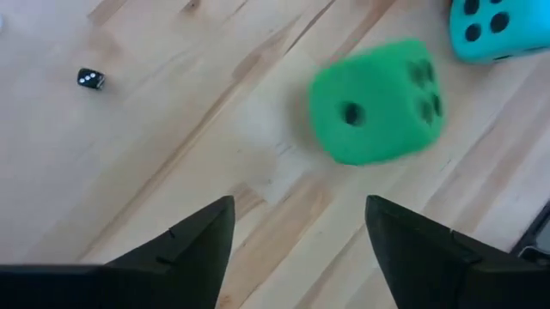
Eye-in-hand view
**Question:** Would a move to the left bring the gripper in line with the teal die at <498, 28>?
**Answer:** no

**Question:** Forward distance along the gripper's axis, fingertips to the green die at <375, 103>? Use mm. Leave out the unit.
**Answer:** 92

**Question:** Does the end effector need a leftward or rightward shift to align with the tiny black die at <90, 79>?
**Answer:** left

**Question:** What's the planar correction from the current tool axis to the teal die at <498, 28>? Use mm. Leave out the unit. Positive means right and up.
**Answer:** [188, 79]

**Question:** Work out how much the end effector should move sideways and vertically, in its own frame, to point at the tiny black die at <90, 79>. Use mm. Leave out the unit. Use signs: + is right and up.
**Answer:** [-152, 39]

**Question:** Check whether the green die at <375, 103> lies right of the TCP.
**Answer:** yes

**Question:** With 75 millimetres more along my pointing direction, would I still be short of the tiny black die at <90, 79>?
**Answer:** yes

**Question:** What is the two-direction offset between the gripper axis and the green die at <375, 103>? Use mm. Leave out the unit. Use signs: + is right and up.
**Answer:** [56, 25]

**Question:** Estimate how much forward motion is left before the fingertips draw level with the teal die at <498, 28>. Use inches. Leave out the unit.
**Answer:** 6.9

